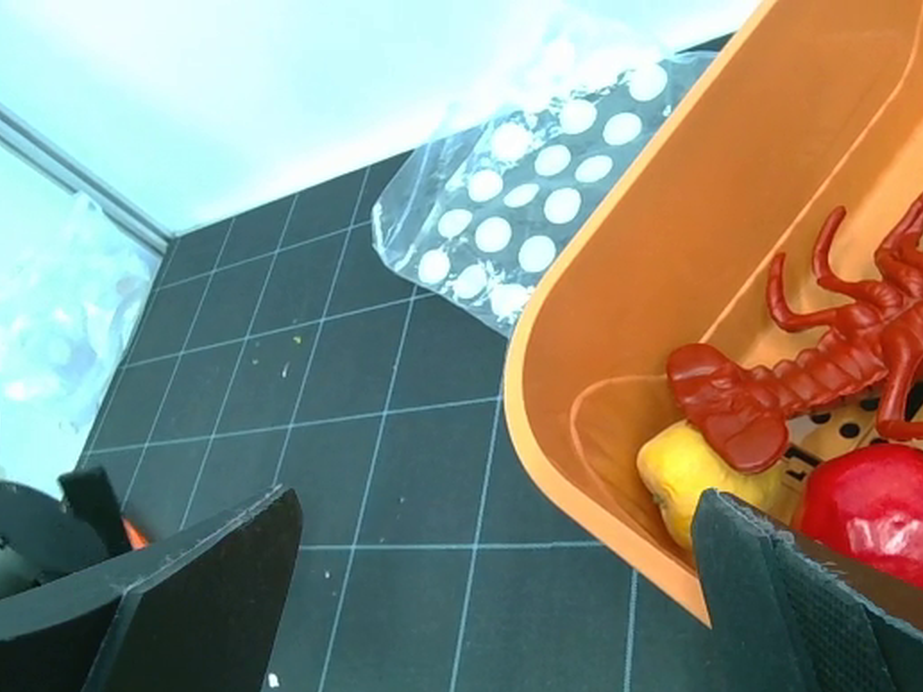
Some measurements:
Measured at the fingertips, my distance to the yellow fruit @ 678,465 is 7 inches.
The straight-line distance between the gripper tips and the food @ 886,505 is 7 inches.
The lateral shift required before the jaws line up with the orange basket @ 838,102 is 7 inches to the right.
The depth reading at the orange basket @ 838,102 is 13 inches.
